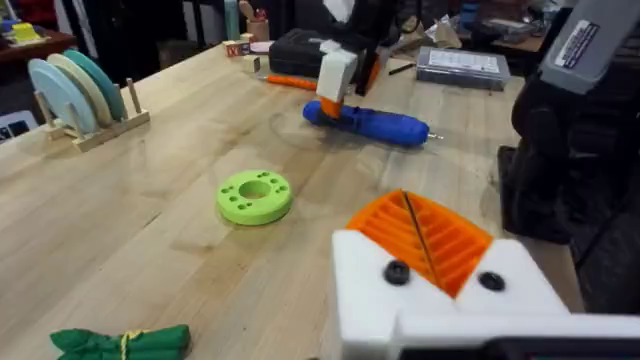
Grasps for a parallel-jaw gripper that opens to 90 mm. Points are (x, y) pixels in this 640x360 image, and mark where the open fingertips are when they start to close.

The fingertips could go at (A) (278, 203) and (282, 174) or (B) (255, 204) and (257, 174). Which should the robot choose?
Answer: B

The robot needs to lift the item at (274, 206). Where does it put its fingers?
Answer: [[248, 231], [295, 191]]

